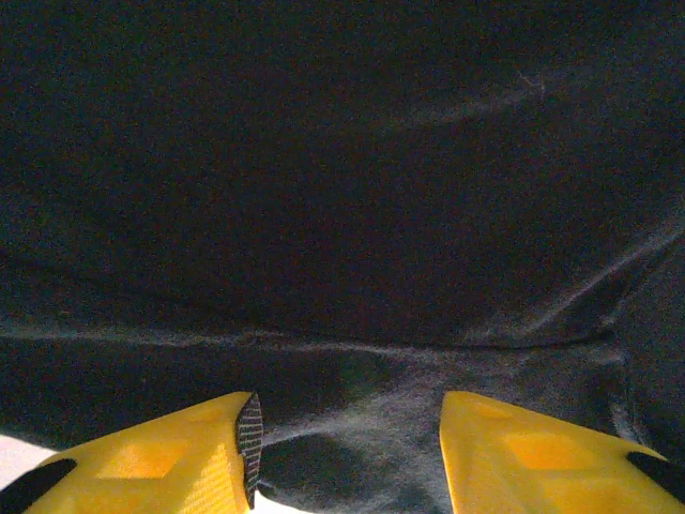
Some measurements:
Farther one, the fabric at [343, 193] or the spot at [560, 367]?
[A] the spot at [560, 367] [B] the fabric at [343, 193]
A
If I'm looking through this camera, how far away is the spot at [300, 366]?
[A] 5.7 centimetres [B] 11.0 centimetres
B
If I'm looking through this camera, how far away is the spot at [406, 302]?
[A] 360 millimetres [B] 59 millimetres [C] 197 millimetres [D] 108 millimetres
D
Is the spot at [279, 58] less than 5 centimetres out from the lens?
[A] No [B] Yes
A
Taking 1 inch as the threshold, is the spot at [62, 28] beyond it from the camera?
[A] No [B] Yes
B
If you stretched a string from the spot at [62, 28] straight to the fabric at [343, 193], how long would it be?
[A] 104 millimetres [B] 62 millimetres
B
